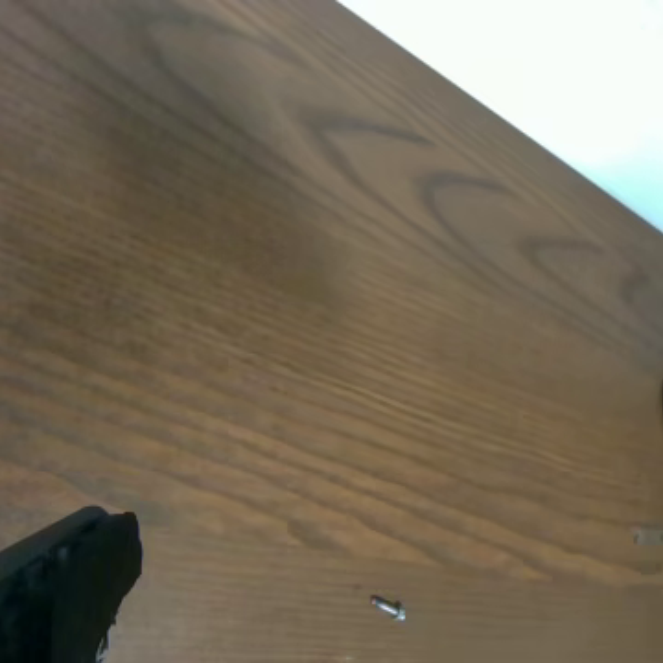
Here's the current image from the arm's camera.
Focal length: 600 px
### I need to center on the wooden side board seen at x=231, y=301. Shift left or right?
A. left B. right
A. left

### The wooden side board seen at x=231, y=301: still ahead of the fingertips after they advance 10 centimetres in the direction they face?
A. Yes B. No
A. Yes

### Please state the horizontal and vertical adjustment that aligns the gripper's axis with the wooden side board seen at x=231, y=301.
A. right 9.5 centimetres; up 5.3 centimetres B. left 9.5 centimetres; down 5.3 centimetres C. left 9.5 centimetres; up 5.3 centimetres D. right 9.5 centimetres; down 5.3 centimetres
B. left 9.5 centimetres; down 5.3 centimetres

